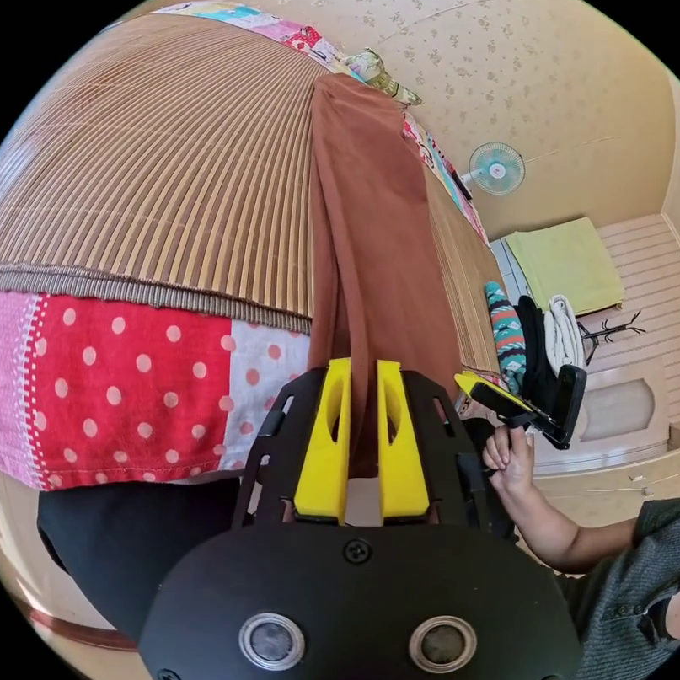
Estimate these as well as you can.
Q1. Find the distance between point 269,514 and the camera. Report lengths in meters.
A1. I'd estimate 0.054 m.

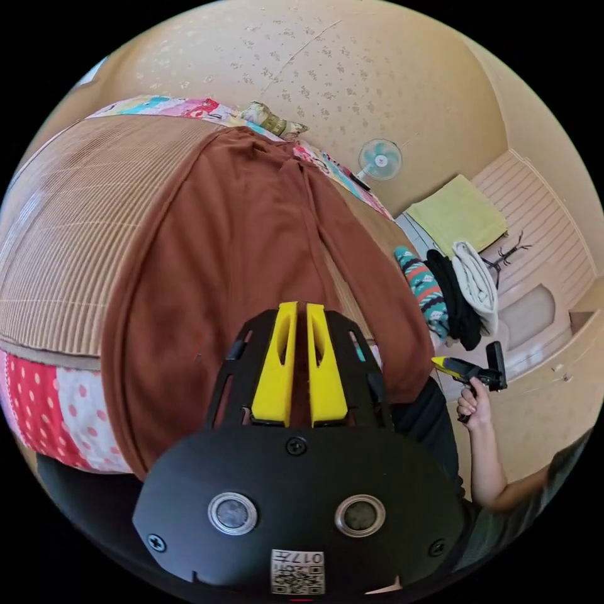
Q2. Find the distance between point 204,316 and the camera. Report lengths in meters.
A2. I'd estimate 0.134 m.

